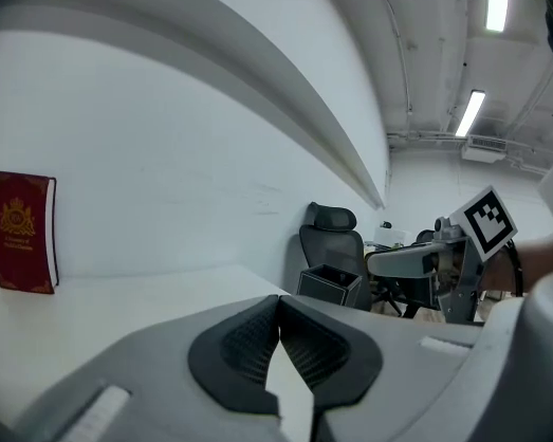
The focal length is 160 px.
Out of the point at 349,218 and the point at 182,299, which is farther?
the point at 349,218

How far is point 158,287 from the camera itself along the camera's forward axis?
311 millimetres

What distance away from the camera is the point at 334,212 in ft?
3.023

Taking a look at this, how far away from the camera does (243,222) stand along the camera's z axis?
1.874ft

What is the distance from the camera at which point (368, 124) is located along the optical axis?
1298 mm

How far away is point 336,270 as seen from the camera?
0.995 ft

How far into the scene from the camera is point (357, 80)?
1.000m

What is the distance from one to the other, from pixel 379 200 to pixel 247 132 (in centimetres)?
286.9

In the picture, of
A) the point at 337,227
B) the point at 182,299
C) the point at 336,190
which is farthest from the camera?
the point at 336,190

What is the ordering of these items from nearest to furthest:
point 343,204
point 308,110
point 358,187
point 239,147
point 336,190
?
point 239,147
point 308,110
point 336,190
point 343,204
point 358,187

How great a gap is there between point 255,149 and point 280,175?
0.170 metres

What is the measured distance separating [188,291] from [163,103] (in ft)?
1.573

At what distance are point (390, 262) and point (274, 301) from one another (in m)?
0.150

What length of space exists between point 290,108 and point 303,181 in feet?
1.222

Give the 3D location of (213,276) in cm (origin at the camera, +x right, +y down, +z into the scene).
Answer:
(-18.5, 16.2, 43.4)

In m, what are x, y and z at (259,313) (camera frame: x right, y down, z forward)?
(-0.010, 0.054, 0.086)

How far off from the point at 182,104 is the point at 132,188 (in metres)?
0.260

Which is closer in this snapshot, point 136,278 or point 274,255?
point 136,278

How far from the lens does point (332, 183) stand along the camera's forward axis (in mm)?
1122

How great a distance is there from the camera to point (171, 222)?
384mm

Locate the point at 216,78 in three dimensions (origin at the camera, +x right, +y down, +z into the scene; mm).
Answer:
(-194, -452, 387)

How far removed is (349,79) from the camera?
827mm

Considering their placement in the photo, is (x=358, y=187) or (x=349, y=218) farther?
(x=358, y=187)
